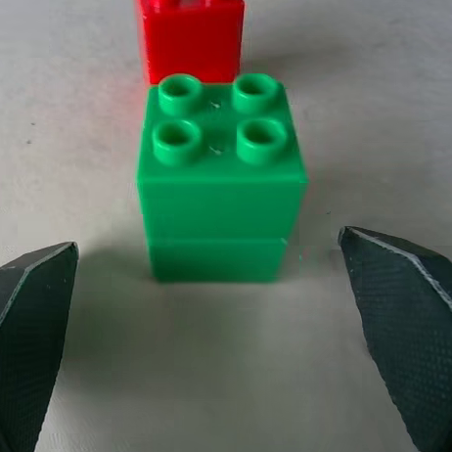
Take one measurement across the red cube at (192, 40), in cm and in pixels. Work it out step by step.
True size ~ 3.1 cm
Endpoints: (141, 40), (241, 40)
Size in pixels = 241 - 141 = 100 px
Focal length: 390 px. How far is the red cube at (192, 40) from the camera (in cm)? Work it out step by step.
Distance from the camera = focal length * true size / size in pixels = 390 * 3.1 / 100 = 12.1 cm
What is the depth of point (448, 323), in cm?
6.1
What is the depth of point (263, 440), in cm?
7.7
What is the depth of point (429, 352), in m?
0.065
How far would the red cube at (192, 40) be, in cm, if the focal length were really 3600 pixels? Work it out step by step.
Distance from the camera = focal length * true size / size in pixels = 3600 * 3.1 / 100 = 111.6 cm
